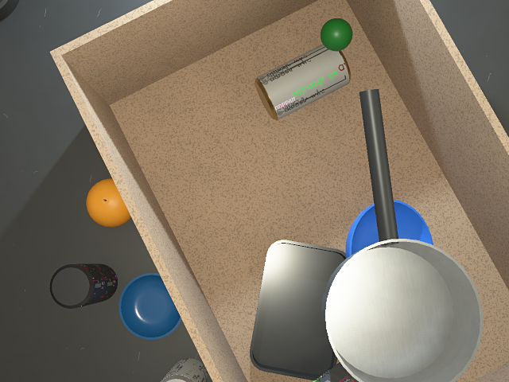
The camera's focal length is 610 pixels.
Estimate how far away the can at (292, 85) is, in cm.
82.4
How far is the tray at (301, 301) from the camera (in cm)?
82.7
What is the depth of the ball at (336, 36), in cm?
76.2
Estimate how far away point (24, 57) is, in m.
0.906
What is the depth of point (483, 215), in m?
0.809
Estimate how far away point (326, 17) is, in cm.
90.5
